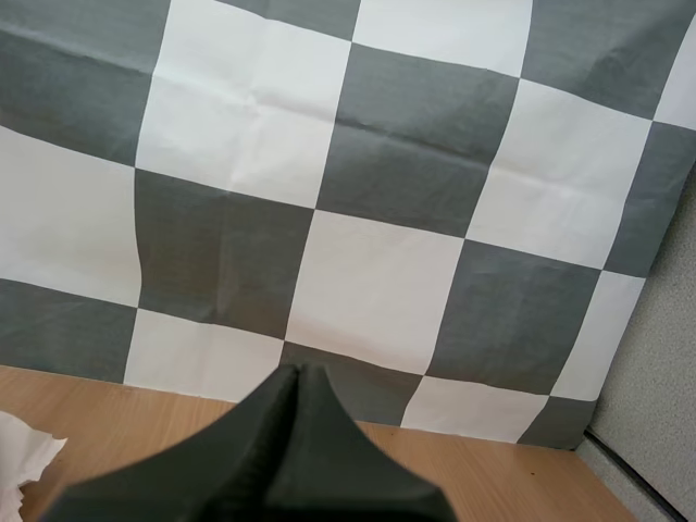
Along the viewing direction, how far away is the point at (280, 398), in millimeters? 93 millimeters.
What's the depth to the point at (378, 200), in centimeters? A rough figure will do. I'd estimate 39 centimeters.
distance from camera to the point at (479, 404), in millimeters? 488 millimeters from the camera.
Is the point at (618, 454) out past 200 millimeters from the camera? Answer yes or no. yes
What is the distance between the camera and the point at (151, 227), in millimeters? I'd estimate 388 millimeters.
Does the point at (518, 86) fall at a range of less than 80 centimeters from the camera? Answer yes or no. yes
